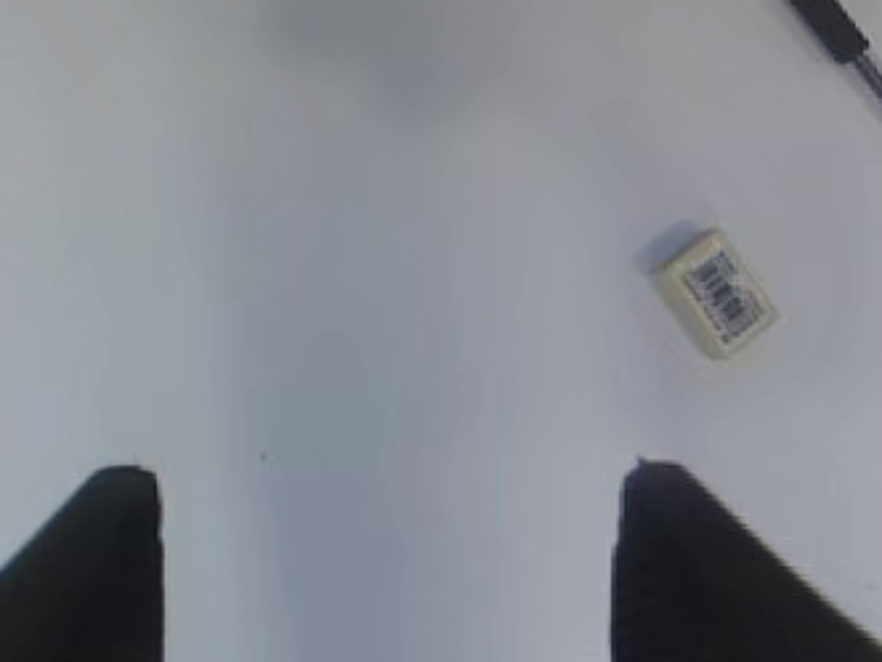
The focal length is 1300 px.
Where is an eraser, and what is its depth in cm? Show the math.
Pixel: (713, 291)
Edges: (681, 248), (747, 341)
Apparent size = √((747 − 681)² + (341 − 248)²) = 114 px
Actual size ≈ 3.2 cm
Distance = focal length × actual size ÷ apparent size = 1300 × 3.2 ÷ 114 = 36.5 cm
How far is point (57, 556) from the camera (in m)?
0.10
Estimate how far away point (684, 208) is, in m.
0.38
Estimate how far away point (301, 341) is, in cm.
35.4
